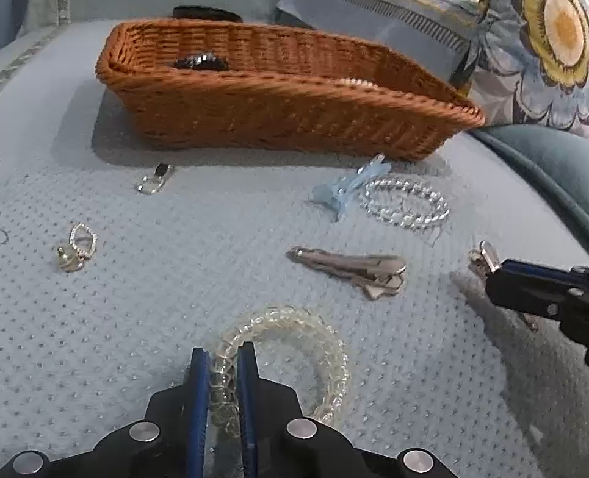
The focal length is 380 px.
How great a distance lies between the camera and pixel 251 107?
218mm

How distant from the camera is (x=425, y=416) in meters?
0.130

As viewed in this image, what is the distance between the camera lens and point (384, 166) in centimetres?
25.1

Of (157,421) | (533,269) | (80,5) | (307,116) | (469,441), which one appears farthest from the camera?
(80,5)

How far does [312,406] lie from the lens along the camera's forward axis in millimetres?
124

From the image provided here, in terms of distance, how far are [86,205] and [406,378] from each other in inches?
7.00

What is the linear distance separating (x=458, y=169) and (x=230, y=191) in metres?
0.230

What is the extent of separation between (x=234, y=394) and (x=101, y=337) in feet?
0.182

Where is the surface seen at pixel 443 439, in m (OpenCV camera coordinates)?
(0.062, 0.076, 0.124)

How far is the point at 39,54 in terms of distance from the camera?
444mm

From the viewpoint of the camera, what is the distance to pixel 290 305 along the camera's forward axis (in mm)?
157

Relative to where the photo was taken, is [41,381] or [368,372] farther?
[368,372]

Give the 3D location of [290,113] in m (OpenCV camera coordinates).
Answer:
(0.000, -0.080, 0.230)

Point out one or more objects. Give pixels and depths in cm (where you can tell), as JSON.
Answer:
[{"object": "light blue hair clip", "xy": [345, 189], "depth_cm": 22.5}, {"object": "clear bead bracelet", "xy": [406, 204]}, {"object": "small pendant", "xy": [157, 178], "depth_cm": 20.7}, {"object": "dark metal clip", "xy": [354, 268], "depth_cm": 17.9}, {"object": "brown wicker basket", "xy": [287, 119], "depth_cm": 23.6}, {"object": "clear yellowish coil bracelet", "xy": [301, 327]}]

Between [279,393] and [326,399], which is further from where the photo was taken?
[326,399]

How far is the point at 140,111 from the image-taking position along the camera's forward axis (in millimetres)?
203

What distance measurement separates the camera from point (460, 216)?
25.5 cm

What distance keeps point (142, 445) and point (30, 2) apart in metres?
1.156
